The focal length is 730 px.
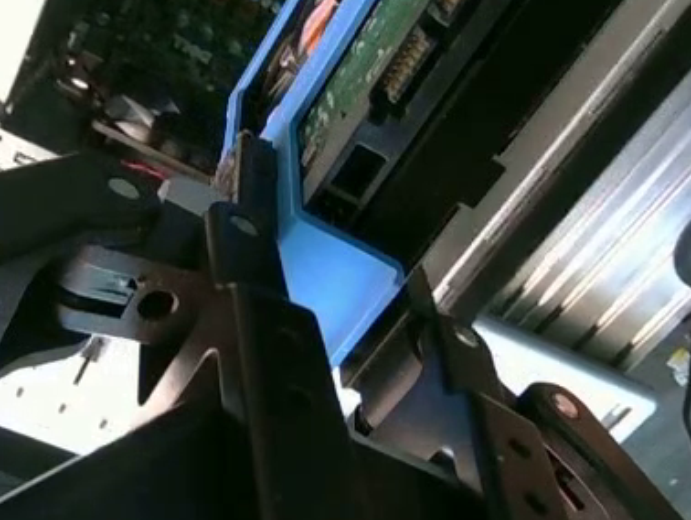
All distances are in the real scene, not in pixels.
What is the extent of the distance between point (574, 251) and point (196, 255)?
513 mm

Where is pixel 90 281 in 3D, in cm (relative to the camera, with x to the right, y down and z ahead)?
(-3.7, 0.3, 10.1)

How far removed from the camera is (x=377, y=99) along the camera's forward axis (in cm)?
12.8

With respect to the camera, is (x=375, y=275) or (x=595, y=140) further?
(x=595, y=140)

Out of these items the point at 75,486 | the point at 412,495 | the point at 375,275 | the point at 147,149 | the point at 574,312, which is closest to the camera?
the point at 75,486

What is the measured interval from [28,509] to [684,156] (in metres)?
0.56

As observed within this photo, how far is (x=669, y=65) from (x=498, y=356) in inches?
11.95

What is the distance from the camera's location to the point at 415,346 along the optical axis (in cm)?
12.8

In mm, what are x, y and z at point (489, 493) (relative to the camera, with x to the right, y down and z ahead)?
(17, 28, 88)

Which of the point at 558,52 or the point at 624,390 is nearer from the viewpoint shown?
the point at 558,52

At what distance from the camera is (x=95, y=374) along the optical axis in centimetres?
60.5

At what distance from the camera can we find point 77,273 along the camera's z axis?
9.9 cm

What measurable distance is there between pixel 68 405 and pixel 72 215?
0.58 m

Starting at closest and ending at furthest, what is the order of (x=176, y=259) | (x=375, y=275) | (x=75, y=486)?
1. (x=75, y=486)
2. (x=176, y=259)
3. (x=375, y=275)

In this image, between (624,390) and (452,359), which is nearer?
(452,359)

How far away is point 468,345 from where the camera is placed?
0.417 ft

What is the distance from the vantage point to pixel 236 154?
150 mm

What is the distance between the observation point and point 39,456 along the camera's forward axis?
1.34 meters

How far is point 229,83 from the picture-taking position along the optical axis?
1.533 feet

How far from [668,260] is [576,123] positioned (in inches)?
11.83

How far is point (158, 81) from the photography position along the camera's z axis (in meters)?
0.42

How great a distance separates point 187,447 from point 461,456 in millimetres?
40

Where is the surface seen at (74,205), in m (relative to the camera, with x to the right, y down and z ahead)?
(-0.037, -0.007, 0.096)
